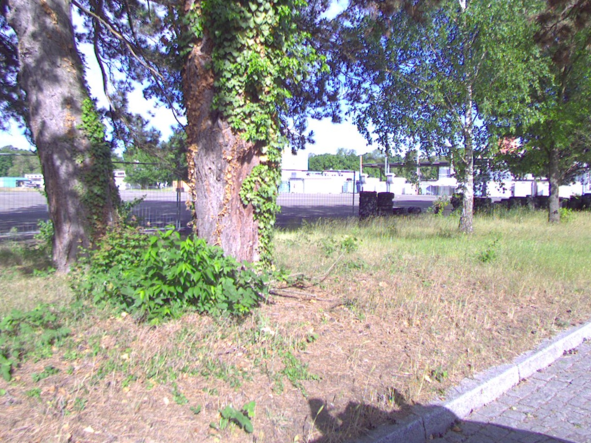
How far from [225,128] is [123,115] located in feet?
24.5

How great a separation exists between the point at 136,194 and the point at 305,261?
18.0 ft

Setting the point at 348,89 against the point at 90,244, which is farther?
the point at 348,89

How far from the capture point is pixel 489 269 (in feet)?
23.2

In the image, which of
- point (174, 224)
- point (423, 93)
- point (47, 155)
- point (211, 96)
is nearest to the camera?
point (174, 224)

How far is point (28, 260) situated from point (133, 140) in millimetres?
4121

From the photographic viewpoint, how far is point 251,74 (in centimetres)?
432

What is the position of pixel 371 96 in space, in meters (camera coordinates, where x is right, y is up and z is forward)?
(1.76, 2.83, 11.28)

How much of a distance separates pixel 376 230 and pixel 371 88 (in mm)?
3997

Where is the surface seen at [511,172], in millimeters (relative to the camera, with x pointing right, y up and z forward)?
(8327, 1830, 19070)

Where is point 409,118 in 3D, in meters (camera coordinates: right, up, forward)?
(3.26, 2.85, 13.84)

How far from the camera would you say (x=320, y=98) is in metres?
11.7

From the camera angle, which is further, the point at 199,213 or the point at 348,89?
the point at 348,89

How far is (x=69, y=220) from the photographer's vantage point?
18.2 ft

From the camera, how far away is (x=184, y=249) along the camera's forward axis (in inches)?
155

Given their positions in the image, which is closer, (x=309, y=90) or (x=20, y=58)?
(x=20, y=58)

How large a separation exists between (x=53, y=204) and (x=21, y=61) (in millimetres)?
1796

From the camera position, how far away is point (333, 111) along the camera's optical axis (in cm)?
1201

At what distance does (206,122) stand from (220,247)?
1185mm

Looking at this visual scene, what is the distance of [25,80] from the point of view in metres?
5.63

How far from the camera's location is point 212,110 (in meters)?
4.68

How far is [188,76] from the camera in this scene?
4.81 meters

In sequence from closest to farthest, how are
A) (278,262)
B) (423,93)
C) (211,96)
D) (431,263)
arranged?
(211,96) → (278,262) → (431,263) → (423,93)
